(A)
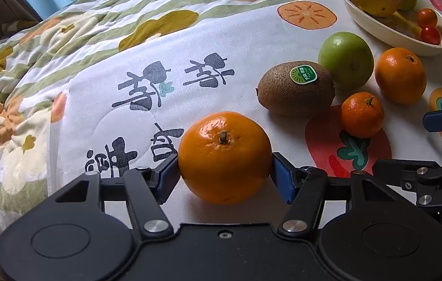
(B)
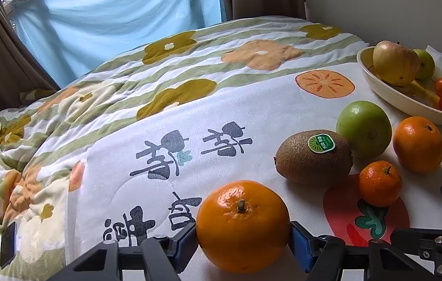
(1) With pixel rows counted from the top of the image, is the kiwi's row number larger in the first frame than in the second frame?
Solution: no
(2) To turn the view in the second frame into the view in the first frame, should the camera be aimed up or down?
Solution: down
